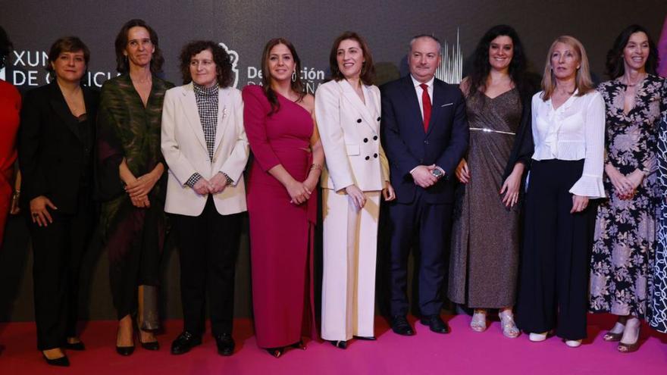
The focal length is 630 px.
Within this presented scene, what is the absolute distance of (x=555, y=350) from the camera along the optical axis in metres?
3.72

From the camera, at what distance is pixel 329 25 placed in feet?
14.1

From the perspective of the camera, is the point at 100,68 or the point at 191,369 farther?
the point at 100,68

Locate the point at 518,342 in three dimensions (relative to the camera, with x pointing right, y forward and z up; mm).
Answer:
(1122, 3844, -941)

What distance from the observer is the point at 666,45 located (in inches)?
179

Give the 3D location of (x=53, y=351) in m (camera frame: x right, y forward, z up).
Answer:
(-1.51, 3.43, -0.89)

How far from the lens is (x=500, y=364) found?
11.4 feet

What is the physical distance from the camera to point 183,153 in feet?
11.6

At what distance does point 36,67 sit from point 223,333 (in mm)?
2083

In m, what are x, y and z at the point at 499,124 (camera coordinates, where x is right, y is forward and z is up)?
(1.04, 3.98, 0.39)

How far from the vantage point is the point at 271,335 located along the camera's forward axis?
357 cm

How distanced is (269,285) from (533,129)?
1867 mm

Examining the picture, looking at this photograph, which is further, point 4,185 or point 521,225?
point 521,225

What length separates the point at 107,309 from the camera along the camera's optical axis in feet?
13.8

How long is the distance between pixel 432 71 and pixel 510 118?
58 centimetres

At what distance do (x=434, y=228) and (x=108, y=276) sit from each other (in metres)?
2.17

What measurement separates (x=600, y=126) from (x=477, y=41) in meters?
1.18

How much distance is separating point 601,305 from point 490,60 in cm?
165

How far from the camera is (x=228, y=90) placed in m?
3.61

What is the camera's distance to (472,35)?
4.46 meters
